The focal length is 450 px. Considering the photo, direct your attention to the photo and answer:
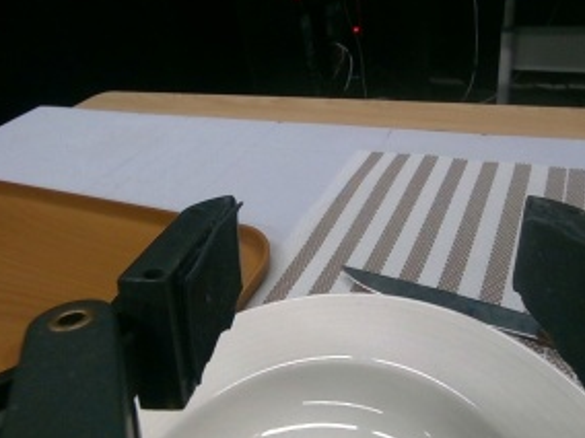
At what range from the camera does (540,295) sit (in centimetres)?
8.7

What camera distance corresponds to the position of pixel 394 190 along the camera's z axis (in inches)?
12.50

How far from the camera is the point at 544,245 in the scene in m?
0.086

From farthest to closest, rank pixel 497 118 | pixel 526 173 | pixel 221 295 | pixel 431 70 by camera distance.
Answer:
pixel 431 70 > pixel 497 118 > pixel 526 173 > pixel 221 295

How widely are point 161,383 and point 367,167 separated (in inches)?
11.56

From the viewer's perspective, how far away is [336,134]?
0.407m

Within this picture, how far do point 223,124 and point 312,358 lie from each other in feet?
1.114

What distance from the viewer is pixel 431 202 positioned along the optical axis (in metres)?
0.296

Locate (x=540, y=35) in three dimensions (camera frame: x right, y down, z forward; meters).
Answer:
(0.846, -0.628, 1.432)

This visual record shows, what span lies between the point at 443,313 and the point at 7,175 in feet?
1.530

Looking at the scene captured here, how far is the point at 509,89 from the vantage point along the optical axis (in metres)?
1.584

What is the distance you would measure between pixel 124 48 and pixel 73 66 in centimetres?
15.0

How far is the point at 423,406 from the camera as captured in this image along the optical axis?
0.166 metres

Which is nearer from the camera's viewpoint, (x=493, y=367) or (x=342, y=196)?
(x=493, y=367)

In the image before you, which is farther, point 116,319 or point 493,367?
point 493,367

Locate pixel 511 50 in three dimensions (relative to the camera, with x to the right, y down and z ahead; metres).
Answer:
(0.773, -0.597, 1.494)

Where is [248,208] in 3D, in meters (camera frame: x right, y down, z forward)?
(-0.032, -0.008, 0.339)

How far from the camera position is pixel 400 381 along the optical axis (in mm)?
173

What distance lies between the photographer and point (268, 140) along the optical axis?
42.5cm

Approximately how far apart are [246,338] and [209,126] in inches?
12.91

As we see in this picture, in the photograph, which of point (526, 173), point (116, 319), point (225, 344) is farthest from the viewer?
point (526, 173)

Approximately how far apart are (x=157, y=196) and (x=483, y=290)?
0.881 ft

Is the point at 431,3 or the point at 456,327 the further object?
the point at 431,3
